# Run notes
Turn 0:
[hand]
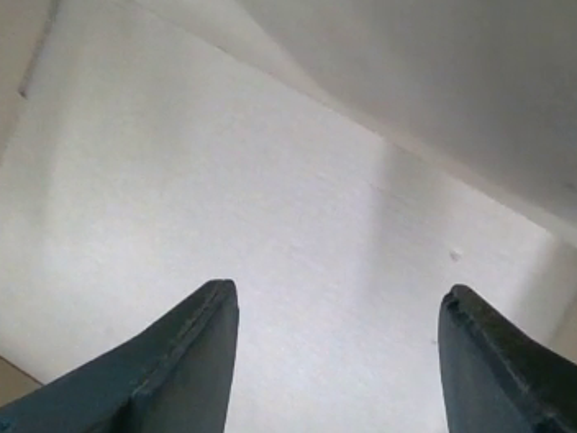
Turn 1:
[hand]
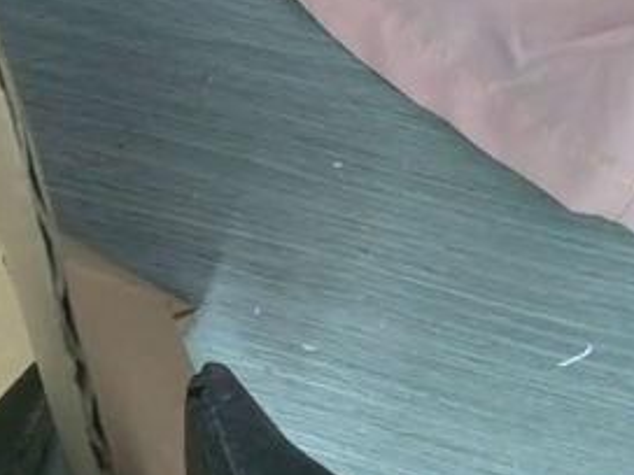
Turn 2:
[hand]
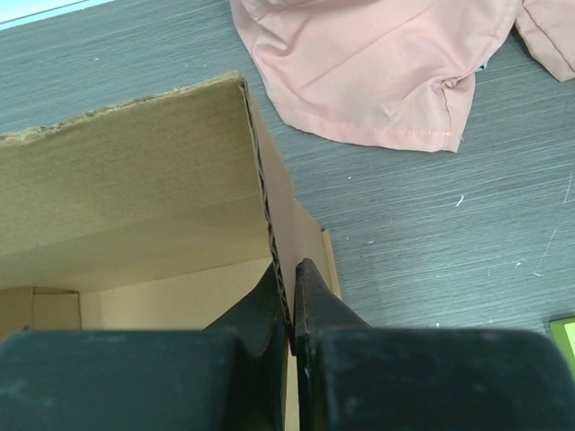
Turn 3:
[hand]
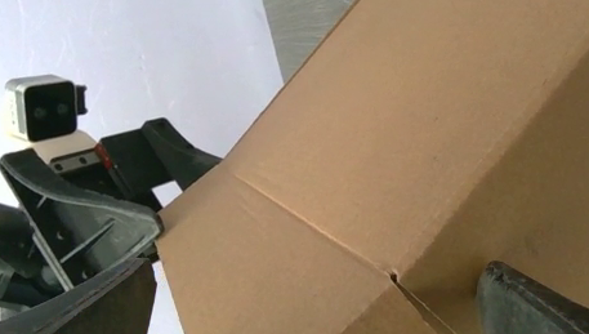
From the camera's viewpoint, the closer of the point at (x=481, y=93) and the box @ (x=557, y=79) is the box @ (x=557, y=79).
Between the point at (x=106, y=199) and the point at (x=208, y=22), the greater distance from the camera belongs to the point at (x=208, y=22).
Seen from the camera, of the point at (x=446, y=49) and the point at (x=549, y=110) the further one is the point at (x=446, y=49).
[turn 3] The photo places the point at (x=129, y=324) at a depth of 13.1 centimetres.
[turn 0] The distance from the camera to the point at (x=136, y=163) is 30.5 centimetres.
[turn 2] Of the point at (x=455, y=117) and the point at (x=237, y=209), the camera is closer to the point at (x=237, y=209).
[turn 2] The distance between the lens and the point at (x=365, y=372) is 3.1 centimetres.
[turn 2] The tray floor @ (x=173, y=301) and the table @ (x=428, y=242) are 24.2 centimetres apart.
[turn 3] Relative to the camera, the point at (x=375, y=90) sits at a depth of 23.7 centimetres.
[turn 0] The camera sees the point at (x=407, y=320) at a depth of 28.0 centimetres.
